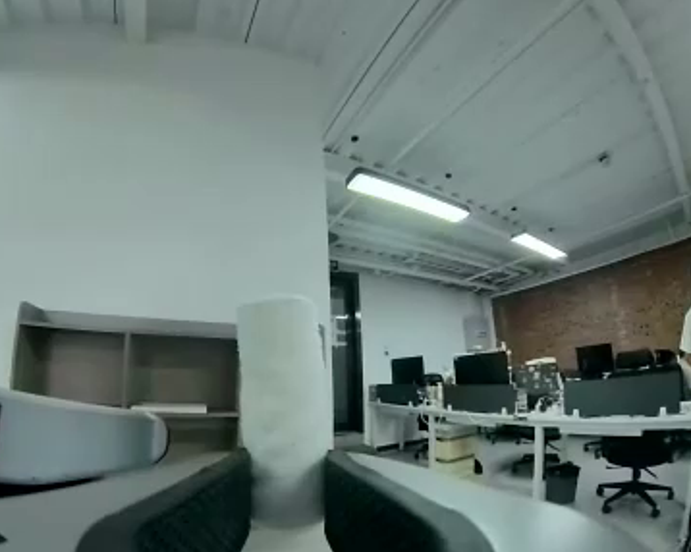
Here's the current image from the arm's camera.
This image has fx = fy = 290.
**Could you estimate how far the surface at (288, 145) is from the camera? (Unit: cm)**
Approximately 121.8 cm.

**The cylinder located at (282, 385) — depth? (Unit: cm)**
Approximately 9.6 cm.

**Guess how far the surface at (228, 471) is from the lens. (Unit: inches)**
Approximately 3.1 in.

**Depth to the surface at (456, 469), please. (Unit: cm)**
Approximately 272.9 cm.

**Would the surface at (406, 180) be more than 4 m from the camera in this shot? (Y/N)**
N.

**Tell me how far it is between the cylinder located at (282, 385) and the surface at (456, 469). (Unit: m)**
Approximately 3.546 m.

